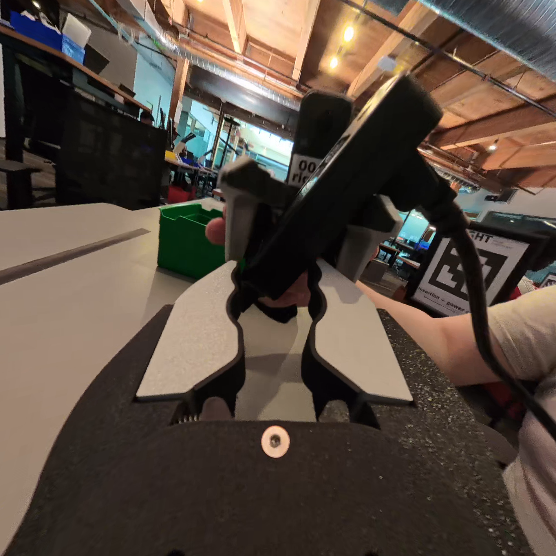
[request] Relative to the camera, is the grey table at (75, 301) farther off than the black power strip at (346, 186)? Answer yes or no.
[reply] yes
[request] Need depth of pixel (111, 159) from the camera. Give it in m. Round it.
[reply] 1.26 m
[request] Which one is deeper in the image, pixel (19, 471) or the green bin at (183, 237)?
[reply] the green bin at (183, 237)
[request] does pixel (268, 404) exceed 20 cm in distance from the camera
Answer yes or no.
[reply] yes
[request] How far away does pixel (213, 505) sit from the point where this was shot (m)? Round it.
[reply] 0.04 m
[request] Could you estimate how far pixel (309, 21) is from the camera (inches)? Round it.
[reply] 127 in
